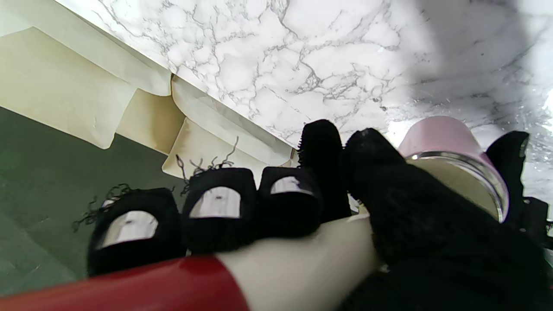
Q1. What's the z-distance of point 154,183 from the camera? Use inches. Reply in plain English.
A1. From the viewpoint of this photo, point 154,183 is 22.0 in away.

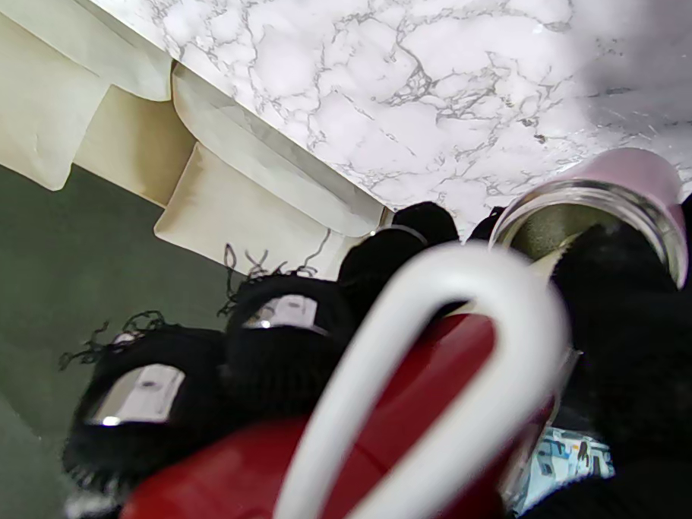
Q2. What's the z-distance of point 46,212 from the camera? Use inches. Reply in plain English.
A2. From the viewpoint of this photo, point 46,212 is 19.1 in away.

